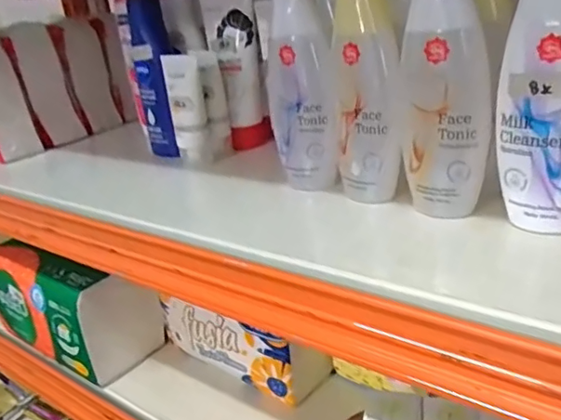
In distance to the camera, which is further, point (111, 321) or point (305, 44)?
point (111, 321)

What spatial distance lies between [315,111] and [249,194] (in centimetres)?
11.5

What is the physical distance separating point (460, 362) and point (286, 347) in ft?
0.753

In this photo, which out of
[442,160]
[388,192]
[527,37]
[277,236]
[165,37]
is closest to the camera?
[527,37]

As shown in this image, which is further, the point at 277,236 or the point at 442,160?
the point at 277,236

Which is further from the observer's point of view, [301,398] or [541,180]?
[301,398]

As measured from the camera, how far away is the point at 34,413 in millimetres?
805

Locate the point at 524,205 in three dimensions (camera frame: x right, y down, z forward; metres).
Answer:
(0.130, -0.002, 0.288)

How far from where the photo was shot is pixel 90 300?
492 mm

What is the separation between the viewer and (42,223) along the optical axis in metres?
0.426

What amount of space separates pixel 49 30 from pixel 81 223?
1.023ft

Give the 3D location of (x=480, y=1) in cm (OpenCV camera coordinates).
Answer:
(10.8, -11.3, 29.2)

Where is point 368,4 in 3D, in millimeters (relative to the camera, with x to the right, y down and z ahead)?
(51, -119, 312)

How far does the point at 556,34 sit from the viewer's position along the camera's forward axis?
0.818 ft

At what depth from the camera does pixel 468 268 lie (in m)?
0.319

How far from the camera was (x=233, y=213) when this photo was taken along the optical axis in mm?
461

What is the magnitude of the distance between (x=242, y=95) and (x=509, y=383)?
0.353 meters

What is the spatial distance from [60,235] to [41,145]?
0.245 metres

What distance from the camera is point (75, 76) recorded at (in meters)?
0.643

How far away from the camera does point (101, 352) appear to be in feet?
1.742

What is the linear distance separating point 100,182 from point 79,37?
0.185 metres

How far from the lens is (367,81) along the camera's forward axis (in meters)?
0.326

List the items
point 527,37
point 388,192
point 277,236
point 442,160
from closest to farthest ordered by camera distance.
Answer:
point 527,37 → point 442,160 → point 388,192 → point 277,236
